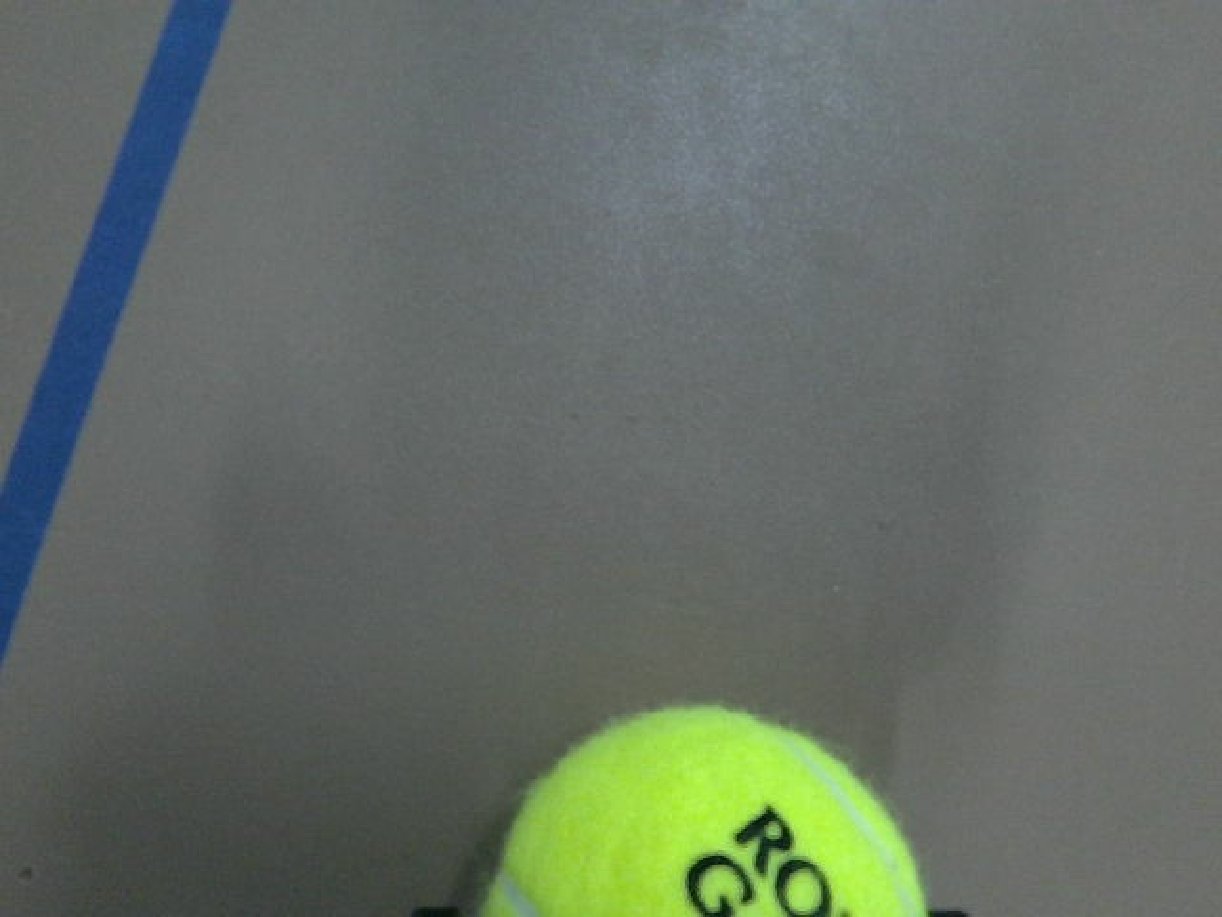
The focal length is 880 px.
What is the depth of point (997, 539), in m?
0.181
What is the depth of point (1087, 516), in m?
0.183
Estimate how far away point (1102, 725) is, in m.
0.183
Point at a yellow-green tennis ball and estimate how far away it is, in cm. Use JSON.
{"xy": [694, 810], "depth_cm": 12.2}
